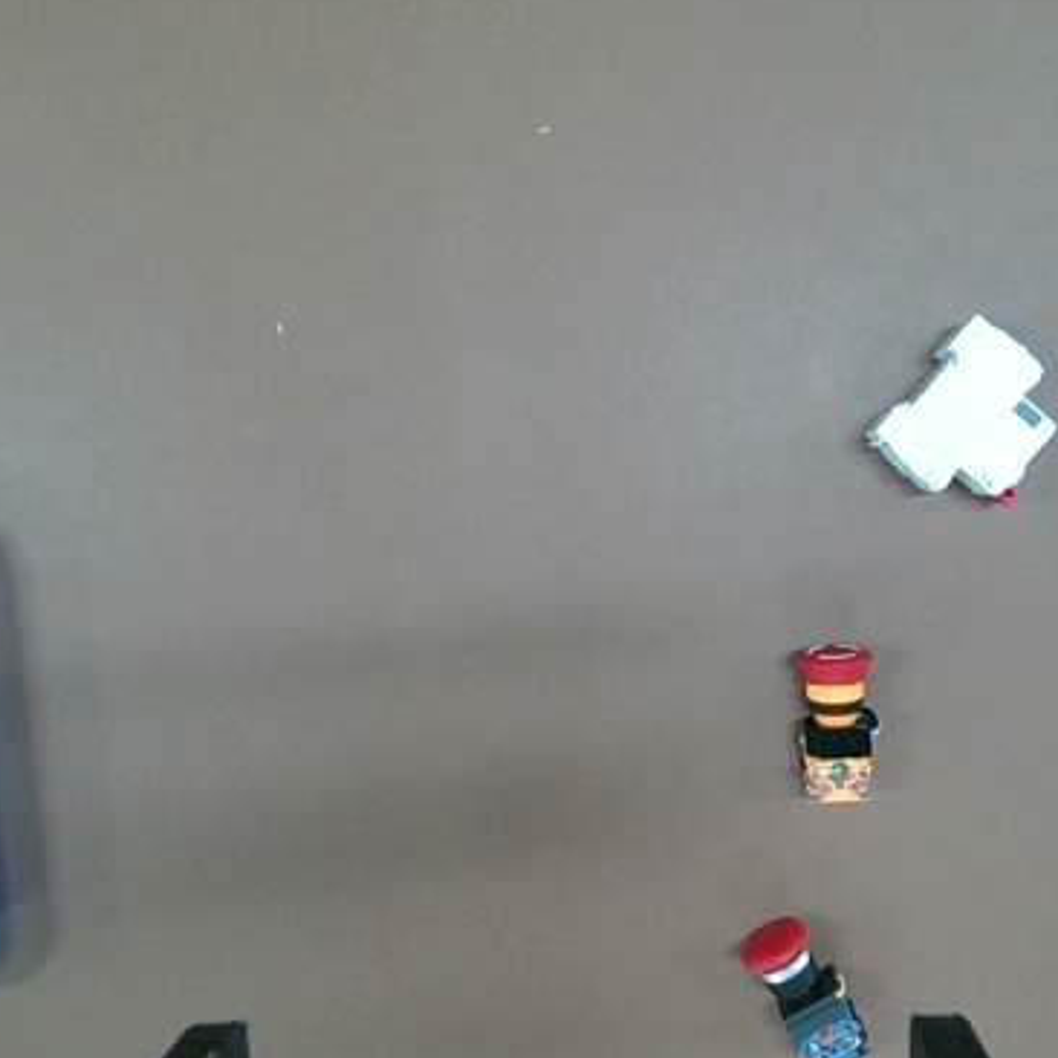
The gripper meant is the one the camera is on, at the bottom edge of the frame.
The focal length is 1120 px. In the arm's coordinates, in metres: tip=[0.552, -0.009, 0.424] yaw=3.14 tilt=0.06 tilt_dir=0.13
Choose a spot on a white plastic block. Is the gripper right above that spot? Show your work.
White plastic block: pixel (972, 432)
Going straight down, the gripper lands at: (671, 645)
Gap right in the picture ~ 0.147 m
Gap up in the picture ~ 0.106 m
Picture right, in the arm's axes = (cos(yaw), sin(yaw)) = (cos(3.14), sin(3.14)) = (-1.000, 0.002)
Picture up, in the arm's axes = (-sin(yaw), cos(yaw)) = (-0.002, -1.000)
Move = gap right * picture right + gap up * picture up = 0.147 * (-1.000, 0.002) + 0.106 * (-0.002, -1.000) = (-0.147, -0.106) m
Target = tip + move = (0.552, -0.009) + (-0.147, -0.106) = (0.405, -0.115) m
Length of the move = sqrt((-0.147)**2 + (-0.106)**2) = 0.181 m
Lined up (within 0.02 m)? 0.181 >= 0.02, so no
